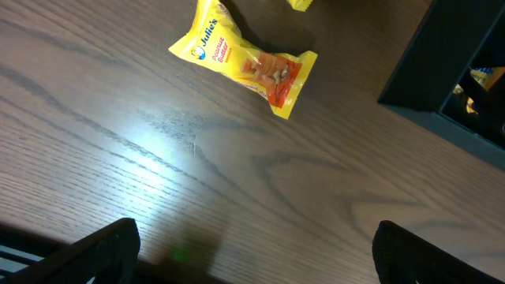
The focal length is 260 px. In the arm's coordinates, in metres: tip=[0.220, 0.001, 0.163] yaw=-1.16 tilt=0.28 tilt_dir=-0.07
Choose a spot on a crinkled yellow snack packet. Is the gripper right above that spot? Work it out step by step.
Crinkled yellow snack packet: pixel (213, 46)
Where the gripper would land: (230, 140)
Offset right in the image ≈ -0.015 m
Offset up in the image ≈ 0.086 m
Image right, in the arm's axes = (cos(yaw), sin(yaw)) = (cos(-1.16), sin(-1.16)) = (0.399, -0.917)
Image up, in the arm's axes = (-sin(yaw), cos(yaw)) = (0.917, 0.399)
Move = offset right × image right + offset up × image up = -0.015 × (0.399, -0.917) + 0.086 × (0.917, 0.399) = (0.073, 0.048) m
Goal = tip + move = (0.220, 0.001) + (0.073, 0.048) = (0.293, 0.049) m
Length of the move = √(0.073² + 0.048²) = 0.087 m
Lined up (within 0.02 m)? 0.087 ≥ 0.02, so no
